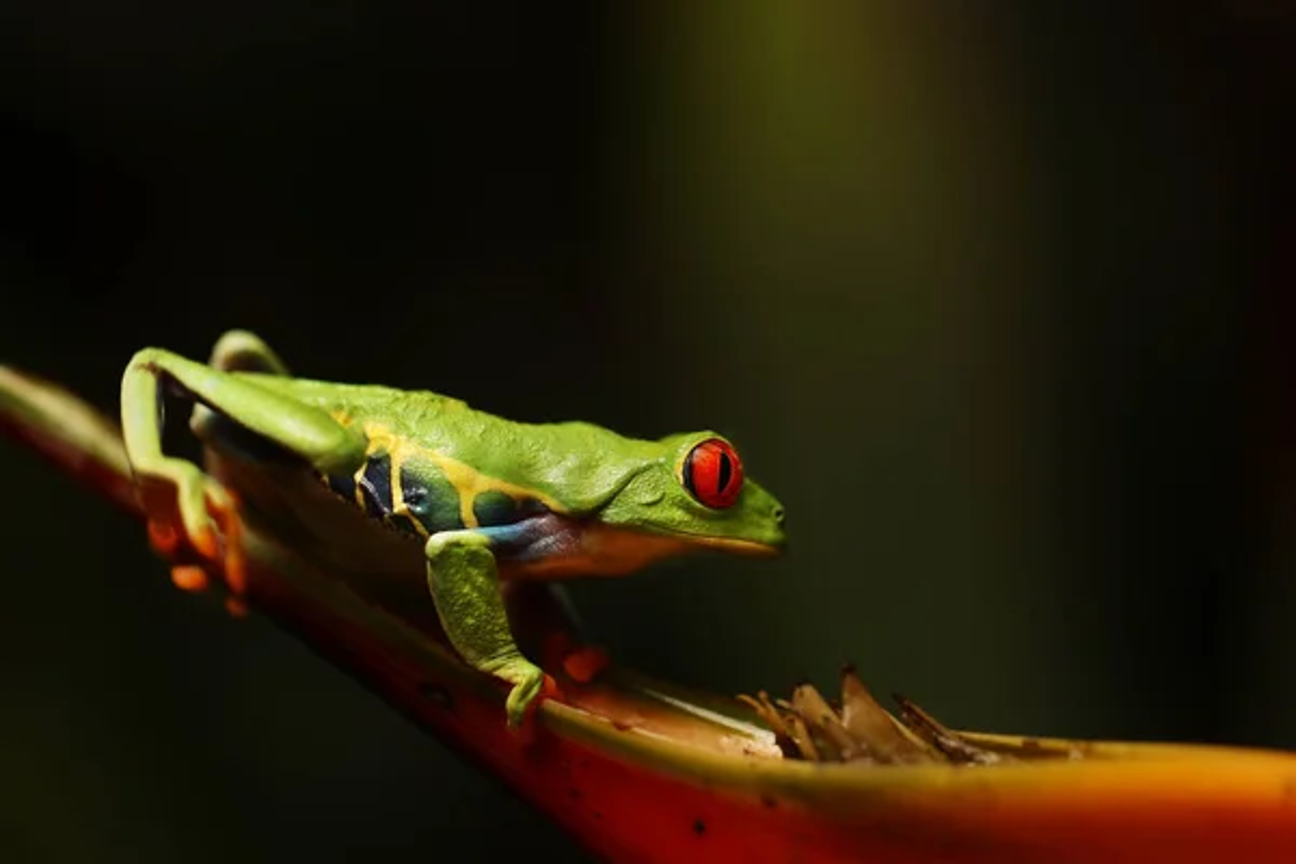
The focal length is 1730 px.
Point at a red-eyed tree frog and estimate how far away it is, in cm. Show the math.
Position in the image: (426, 487)
Opposite edges: (128, 435), (783, 545)
Size in the image = sqrt((783 - 128)^2 + (545 - 435)^2) = 664 px
True size ≈ 5.6 cm
Distance from the camera = focal length * true size / size in the image = 1730 * 5.6 / 664 = 14.6 cm
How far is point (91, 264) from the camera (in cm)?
19.6
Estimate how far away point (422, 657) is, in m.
0.140
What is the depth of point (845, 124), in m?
0.199
